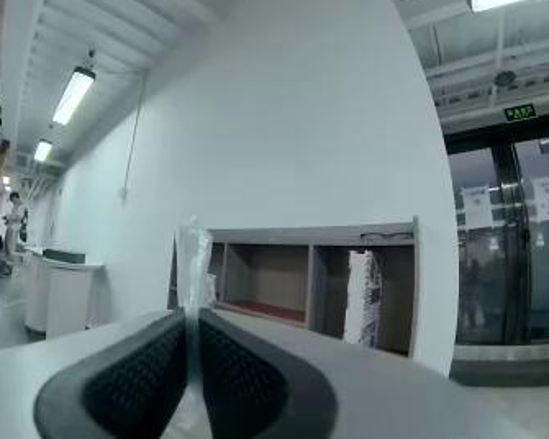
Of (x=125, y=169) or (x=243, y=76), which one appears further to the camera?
(x=125, y=169)

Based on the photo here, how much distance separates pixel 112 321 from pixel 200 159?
1.42 metres

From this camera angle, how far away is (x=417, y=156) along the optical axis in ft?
2.29

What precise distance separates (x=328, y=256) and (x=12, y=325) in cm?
266.8

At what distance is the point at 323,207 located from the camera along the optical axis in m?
0.84

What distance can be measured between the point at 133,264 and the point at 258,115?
1.24 m

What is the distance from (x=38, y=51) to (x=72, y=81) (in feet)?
2.31

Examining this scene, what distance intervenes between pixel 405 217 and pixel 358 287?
267 mm

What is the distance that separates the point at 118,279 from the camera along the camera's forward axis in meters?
1.56

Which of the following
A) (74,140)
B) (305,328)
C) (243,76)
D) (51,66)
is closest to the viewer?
(305,328)

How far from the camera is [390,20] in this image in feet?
2.45

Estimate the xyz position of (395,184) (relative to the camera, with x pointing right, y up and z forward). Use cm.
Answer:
(35.6, 9.5, 72.6)

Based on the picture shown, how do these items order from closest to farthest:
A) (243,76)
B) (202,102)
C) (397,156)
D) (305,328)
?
(305,328), (397,156), (243,76), (202,102)

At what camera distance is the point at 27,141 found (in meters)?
3.07

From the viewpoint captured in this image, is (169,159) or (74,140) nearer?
(169,159)

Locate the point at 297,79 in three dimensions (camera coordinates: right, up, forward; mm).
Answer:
(120, 570, 954)

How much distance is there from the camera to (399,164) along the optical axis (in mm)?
726

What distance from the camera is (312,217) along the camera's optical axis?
0.86m

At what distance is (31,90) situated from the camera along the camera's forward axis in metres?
1.86

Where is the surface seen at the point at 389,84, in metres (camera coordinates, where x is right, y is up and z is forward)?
(0.397, 0.422, 0.753)

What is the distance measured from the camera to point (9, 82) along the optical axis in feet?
4.51

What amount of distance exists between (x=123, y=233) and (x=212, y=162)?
1.02 m

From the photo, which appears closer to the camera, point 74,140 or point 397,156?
point 397,156
